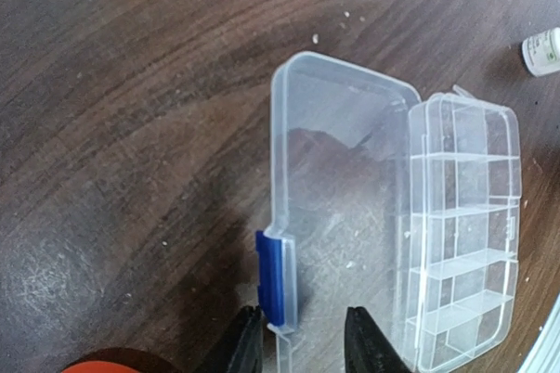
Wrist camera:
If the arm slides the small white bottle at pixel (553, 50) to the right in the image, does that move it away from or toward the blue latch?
away from
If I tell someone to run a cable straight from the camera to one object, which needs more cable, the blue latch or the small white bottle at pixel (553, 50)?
the small white bottle
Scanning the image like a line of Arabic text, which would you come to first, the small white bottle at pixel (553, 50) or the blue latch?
the small white bottle
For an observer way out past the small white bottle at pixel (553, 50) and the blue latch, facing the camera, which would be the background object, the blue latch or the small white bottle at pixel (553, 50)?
the blue latch
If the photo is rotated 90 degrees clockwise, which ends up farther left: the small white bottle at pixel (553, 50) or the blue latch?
the blue latch
